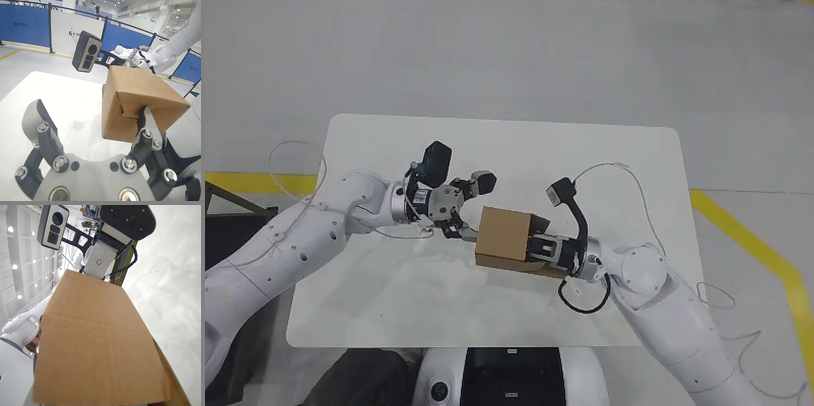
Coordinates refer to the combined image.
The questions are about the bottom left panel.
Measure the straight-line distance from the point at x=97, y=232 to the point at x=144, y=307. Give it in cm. 33.9 centimetres
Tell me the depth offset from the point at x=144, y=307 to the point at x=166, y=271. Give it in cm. -8.4 centimetres
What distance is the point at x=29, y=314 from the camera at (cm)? 37.7 centimetres
